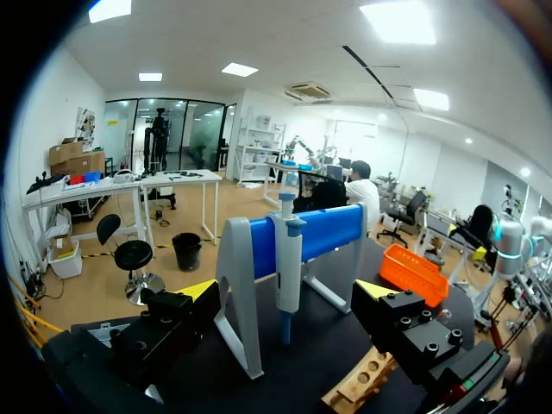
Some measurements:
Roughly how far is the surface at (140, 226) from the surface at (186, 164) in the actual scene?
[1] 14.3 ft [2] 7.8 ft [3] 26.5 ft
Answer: 1
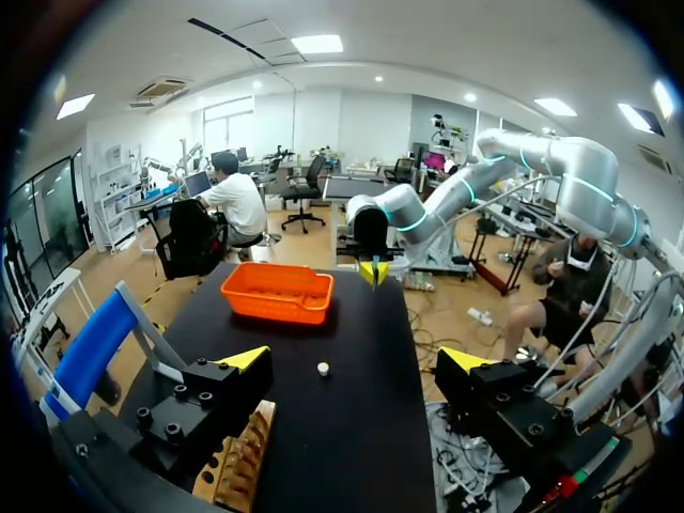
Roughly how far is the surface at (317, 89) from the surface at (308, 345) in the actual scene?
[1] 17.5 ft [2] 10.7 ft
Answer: 1
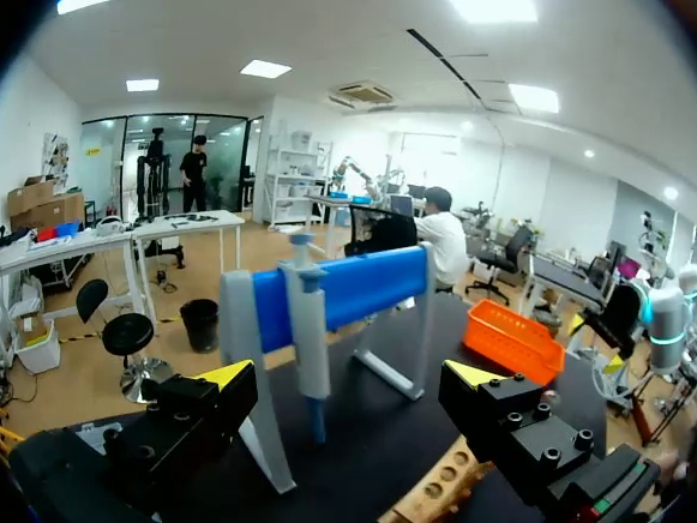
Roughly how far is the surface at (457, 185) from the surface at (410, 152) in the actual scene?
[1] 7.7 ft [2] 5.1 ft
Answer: 2
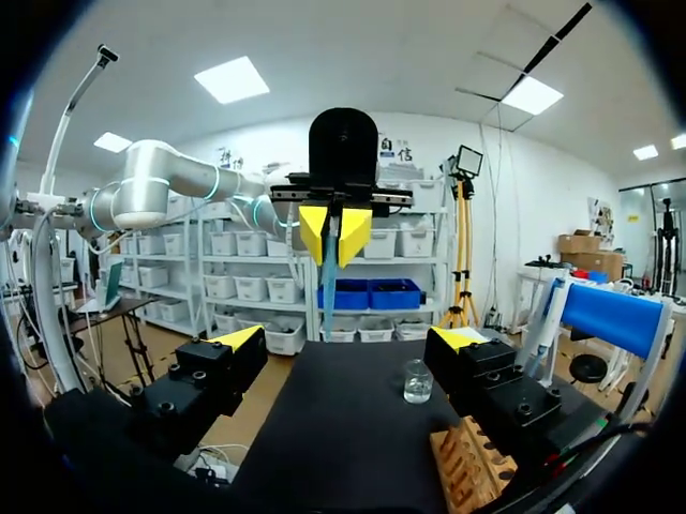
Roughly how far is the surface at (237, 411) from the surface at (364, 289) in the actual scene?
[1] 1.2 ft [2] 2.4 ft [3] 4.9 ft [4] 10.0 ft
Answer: 3
